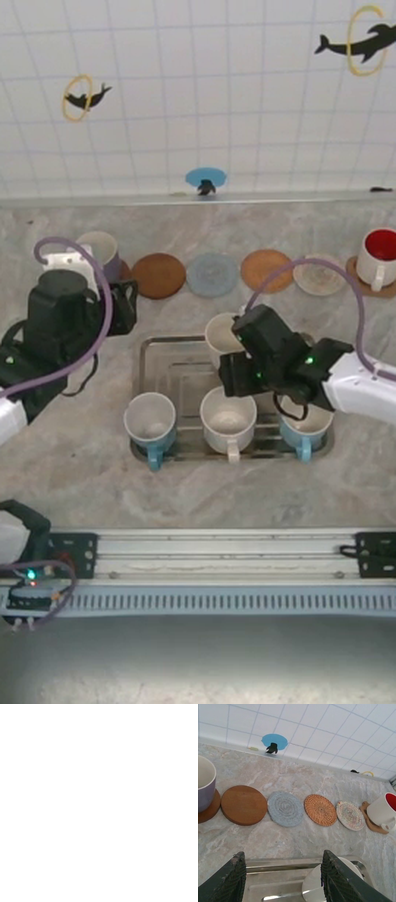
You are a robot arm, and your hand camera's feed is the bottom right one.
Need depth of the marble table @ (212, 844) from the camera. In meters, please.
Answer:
about 0.317 m
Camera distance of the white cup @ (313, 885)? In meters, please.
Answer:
about 0.294 m
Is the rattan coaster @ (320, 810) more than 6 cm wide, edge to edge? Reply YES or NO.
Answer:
YES
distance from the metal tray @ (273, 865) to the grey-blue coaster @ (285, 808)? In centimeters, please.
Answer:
about 15.2 cm
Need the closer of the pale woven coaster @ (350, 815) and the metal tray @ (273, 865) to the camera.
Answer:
the metal tray
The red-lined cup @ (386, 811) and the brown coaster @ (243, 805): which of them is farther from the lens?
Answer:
the red-lined cup
